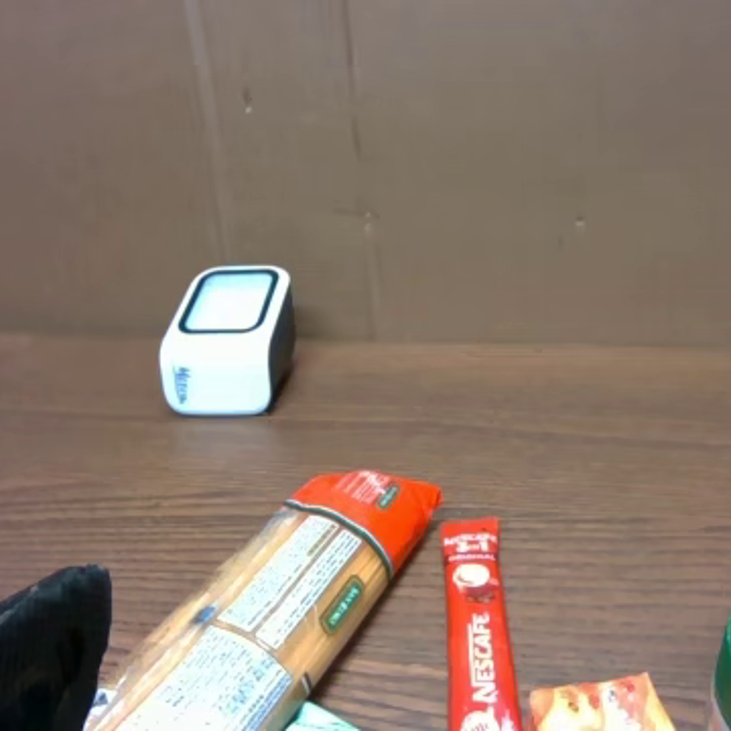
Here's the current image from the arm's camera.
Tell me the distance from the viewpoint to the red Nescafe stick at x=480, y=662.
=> 0.29 m
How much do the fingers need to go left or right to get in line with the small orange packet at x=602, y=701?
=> right: 0.07 m
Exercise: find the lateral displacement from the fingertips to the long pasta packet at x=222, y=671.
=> left: 0.08 m
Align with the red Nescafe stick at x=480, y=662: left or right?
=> right
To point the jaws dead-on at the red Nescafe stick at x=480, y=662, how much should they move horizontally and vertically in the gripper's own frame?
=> right: 0.02 m and down: 0.17 m
